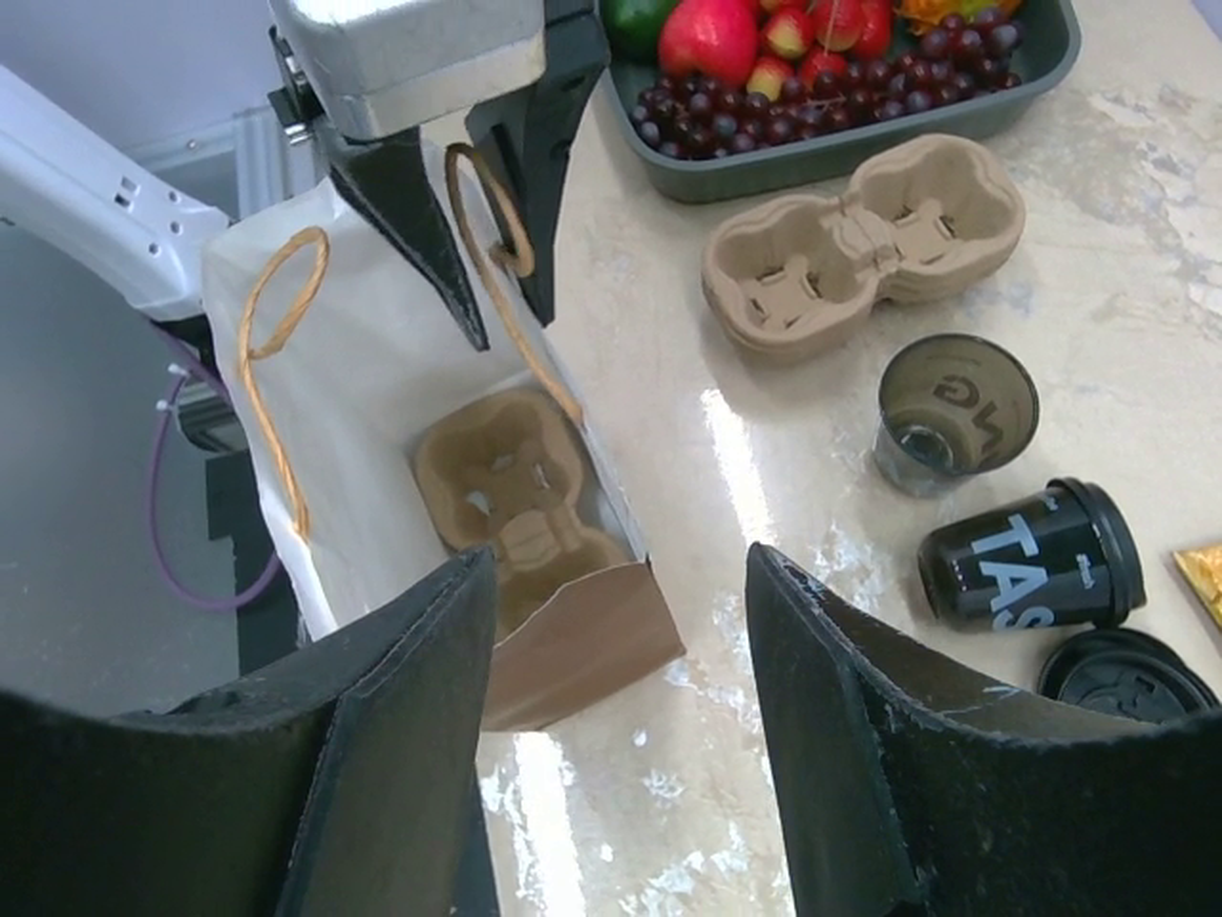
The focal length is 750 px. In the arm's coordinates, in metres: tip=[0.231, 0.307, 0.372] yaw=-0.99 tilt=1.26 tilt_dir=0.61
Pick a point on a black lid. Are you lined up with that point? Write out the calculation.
Black lid: at (1114, 533)
Where the gripper would land, going straight down: (681, 708)
Error right in the image ≈ 0.240 m
Error up in the image ≈ 0.079 m
Image right, in the arm's axes = (cos(yaw), sin(yaw)) = (cos(-0.99), sin(-0.99)) = (0.549, -0.836)
Image up, in the arm's axes = (-sin(yaw), cos(yaw)) = (0.836, 0.549)
Move = error right × image right + error up × image up = 0.240 × (0.549, -0.836) + 0.079 × (0.836, 0.549) = (0.198, -0.157) m
Target = tip + move = (0.231, 0.307) + (0.198, -0.157) = (0.429, 0.150) m
Distance to move = √(0.198² + (-0.157)²) = 0.253 m
Lined up (within 0.02 m)? 0.253 ≥ 0.02, so no
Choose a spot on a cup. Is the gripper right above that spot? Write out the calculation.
Cup: at (957, 400)
Where the gripper would land, going straight down: (681, 708)
Error right in the image ≈ 0.188 m
Error up in the image ≈ 0.189 m
Image right, in the arm's axes = (cos(yaw), sin(yaw)) = (cos(-0.99), sin(-0.99)) = (0.549, -0.836)
Image up, in the arm's axes = (-sin(yaw), cos(yaw)) = (0.836, 0.549)
Move = error right × image right + error up × image up = 0.188 × (0.549, -0.836) + 0.189 × (0.836, 0.549) = (0.261, -0.053) m
Target = tip + move = (0.231, 0.307) + (0.261, -0.053) = (0.492, 0.254) m
Distance to move = √(0.261² + (-0.053)²) = 0.266 m
Lined up (within 0.02 m)? 0.266 ≥ 0.02, so no
